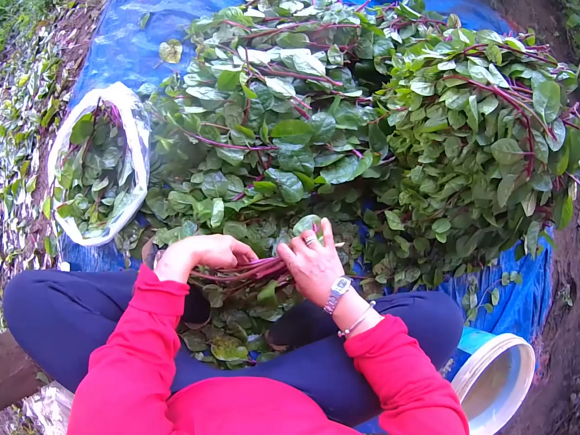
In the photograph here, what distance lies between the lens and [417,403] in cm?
27.8

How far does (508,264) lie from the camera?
2.655 ft

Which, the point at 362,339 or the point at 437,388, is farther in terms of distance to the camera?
the point at 362,339

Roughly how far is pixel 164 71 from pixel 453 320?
0.864 meters

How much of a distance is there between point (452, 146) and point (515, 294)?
73.3 cm

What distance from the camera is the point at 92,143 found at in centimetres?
59.2

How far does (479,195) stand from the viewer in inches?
19.46

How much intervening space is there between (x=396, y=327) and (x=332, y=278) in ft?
0.390

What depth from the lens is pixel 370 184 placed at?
0.718m

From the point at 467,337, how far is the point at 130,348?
0.729 metres

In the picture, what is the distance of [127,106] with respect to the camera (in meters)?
0.553

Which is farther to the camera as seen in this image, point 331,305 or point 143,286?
point 331,305

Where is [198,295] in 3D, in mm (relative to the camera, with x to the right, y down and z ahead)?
(-203, 178, 612)

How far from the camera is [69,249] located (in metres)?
0.632

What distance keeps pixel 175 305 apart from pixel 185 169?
371 millimetres

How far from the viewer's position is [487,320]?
785 millimetres

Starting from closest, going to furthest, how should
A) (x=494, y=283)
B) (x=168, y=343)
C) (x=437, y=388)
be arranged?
(x=437, y=388)
(x=168, y=343)
(x=494, y=283)

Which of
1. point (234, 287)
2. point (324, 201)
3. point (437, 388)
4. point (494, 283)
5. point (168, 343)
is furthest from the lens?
point (494, 283)

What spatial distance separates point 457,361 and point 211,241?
1.983ft

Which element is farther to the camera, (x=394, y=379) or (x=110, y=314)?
(x=110, y=314)

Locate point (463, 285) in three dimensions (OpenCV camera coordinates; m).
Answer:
(0.554, 0.218, 0.782)

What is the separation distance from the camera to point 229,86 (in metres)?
0.578

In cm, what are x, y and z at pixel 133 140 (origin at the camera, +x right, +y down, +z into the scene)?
(-32.9, -16.2, 52.8)
